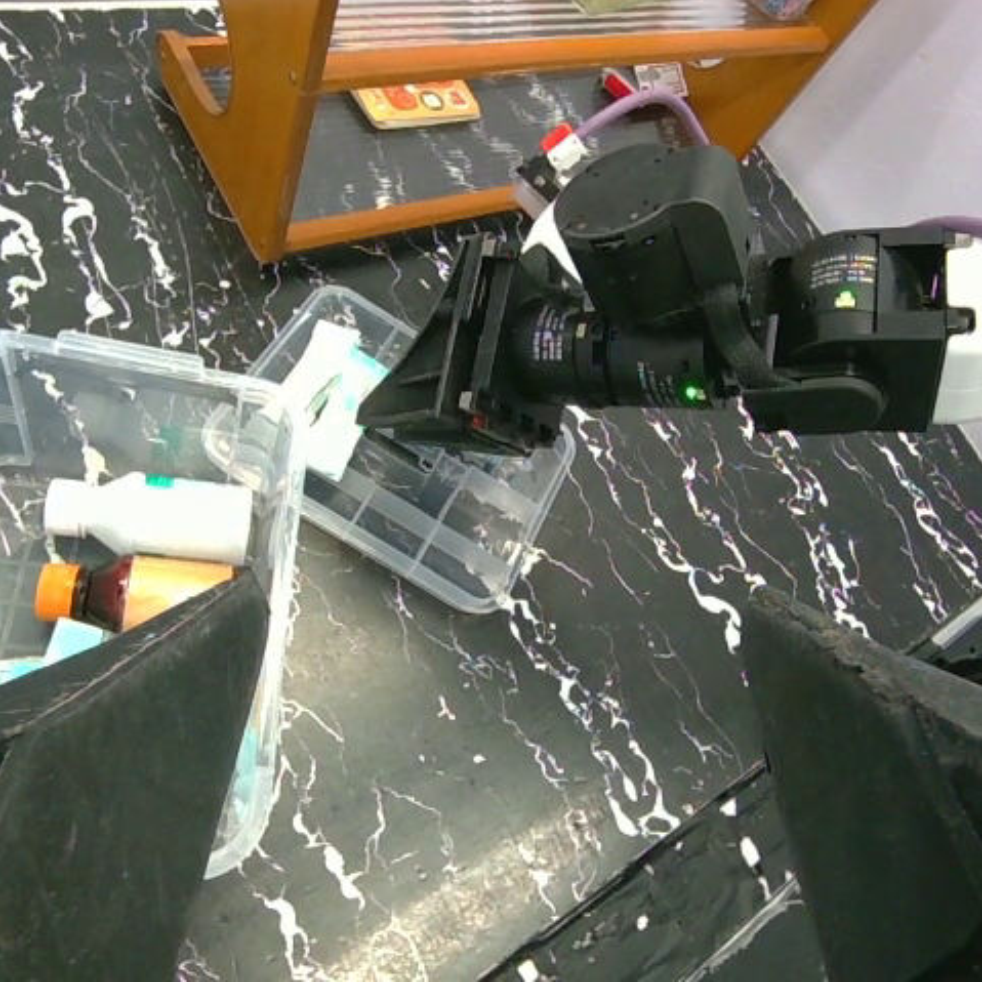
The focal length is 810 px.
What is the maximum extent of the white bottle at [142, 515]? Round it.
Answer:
10 centimetres.
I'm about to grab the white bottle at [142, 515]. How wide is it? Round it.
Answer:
4 centimetres.
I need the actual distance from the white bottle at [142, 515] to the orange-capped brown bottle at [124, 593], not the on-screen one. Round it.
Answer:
4 centimetres.
